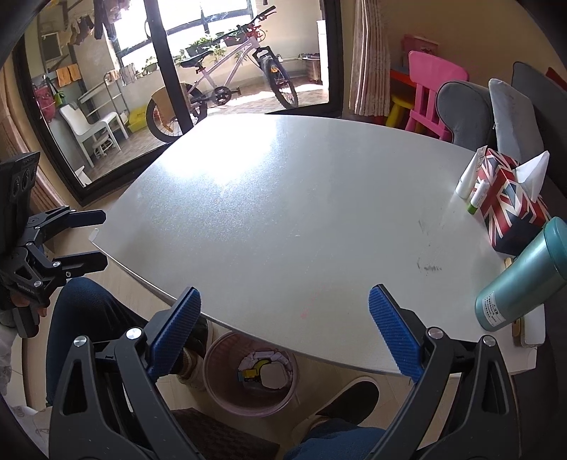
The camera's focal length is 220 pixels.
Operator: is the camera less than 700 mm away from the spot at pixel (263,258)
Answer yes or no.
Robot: Yes.
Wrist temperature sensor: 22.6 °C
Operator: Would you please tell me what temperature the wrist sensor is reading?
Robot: 22.6 °C
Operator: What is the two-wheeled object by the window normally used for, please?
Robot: Riding from place to place
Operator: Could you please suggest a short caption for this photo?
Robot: Robot grippers around a bare table
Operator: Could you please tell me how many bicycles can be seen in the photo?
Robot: There is one bicycle.
